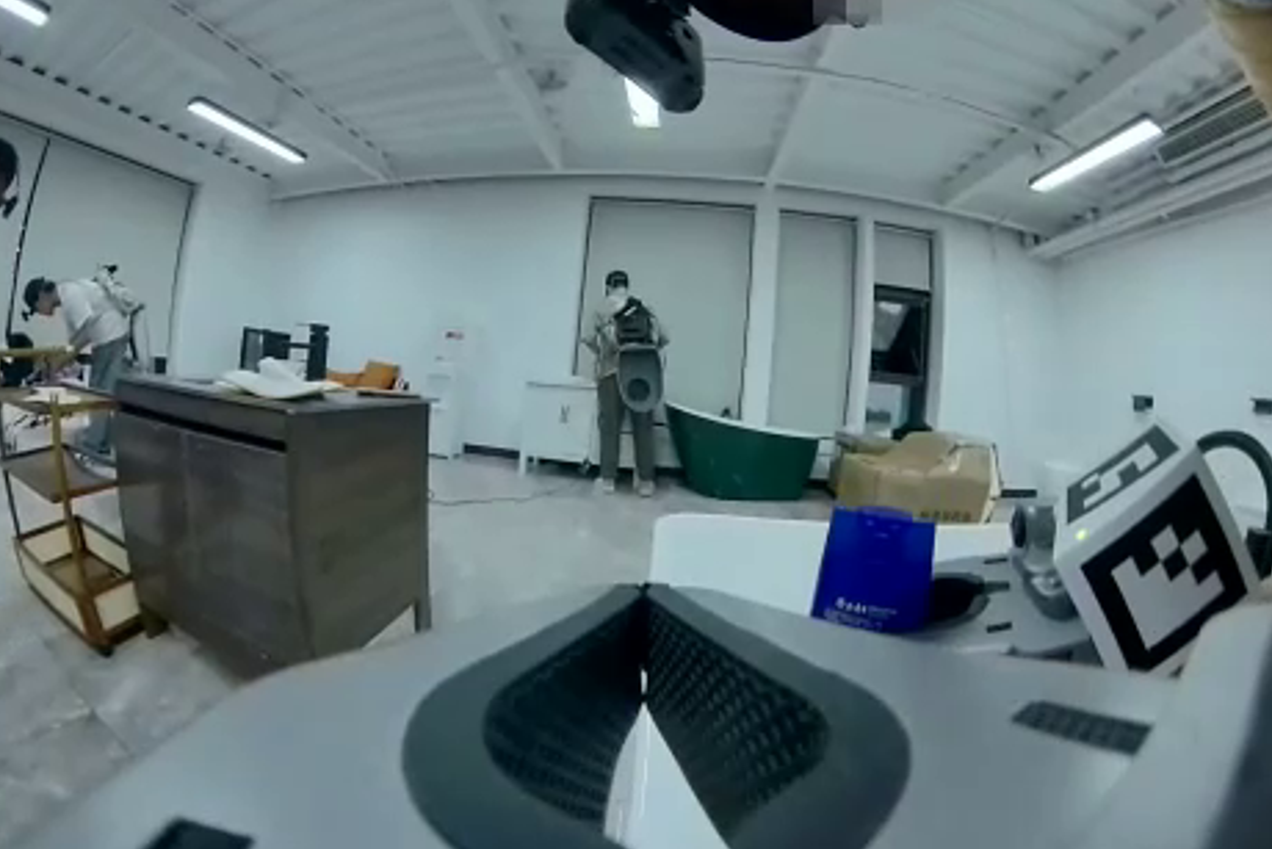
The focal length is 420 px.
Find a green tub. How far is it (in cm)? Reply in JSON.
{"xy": [739, 452], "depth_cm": 290.7}
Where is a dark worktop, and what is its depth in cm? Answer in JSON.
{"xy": [349, 405], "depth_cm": 73.7}
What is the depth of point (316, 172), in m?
3.550
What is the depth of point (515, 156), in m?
3.416
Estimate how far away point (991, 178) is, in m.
2.478
